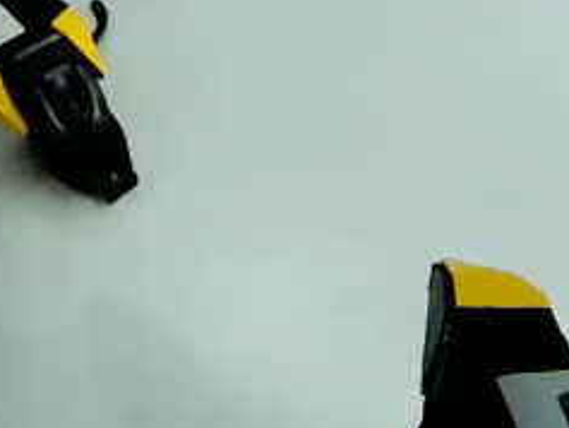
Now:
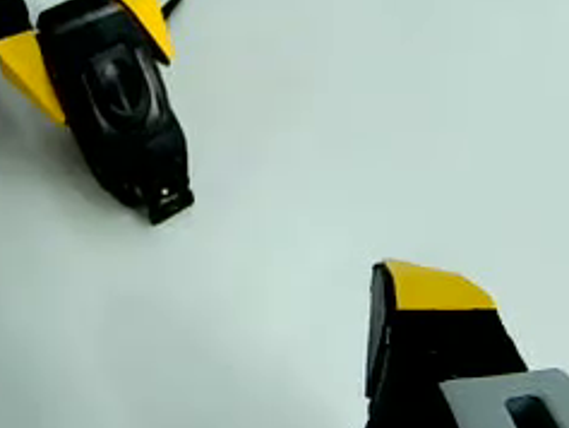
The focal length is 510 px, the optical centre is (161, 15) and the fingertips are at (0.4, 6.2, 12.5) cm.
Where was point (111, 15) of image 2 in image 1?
[53, 43]
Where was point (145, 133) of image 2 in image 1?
[93, 131]
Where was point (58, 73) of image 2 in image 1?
[18, 93]
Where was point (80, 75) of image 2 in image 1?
[36, 91]
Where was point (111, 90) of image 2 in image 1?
[64, 97]
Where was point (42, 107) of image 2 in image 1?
[6, 122]
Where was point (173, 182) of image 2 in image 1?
[120, 168]
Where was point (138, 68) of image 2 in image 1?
[81, 80]
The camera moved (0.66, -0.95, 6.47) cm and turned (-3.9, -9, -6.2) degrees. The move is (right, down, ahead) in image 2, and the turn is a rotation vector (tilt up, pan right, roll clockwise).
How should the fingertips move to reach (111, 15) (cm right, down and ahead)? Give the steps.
Match in image 1: (53, 43)
Lens distortion: too large to triangulate
Depth by eye ≈ 22.9 cm
Right of the camera = (x − centre x) × depth / focal length = (111 − 161) × 22.9 / 510 = -2.2 cm
Down from the camera = (y − centre y) × depth / focal length = (15 − 15) × 22.9 / 510 = 0.0 cm
From the fingertips = (right, down, depth) − fingertips = (-2.2, 0.0, 22.9) − (0.4, 6.2, 12.5) = (-2.6, -6.2, 10.4) cm
If I closed now, would that point be between the fingertips? no
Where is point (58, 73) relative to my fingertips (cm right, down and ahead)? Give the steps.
Match in image 1: (18, 93)
Lens distortion: too large to triangulate
Depth by eye ≈ 22.4 cm
Right of the camera = (x − centre x) × depth / focal length = (58 − 161) × 22.4 / 510 = -4.5 cm
Down from the camera = (y − centre y) × depth / focal length = (73 − 15) × 22.4 / 510 = 2.5 cm
From the fingertips = (right, down, depth) − fingertips = (-4.5, 2.5, 22.4) − (0.4, 6.2, 12.5) = (-4.9, -3.7, 9.9) cm
If I closed now, would that point be between the fingertips? no
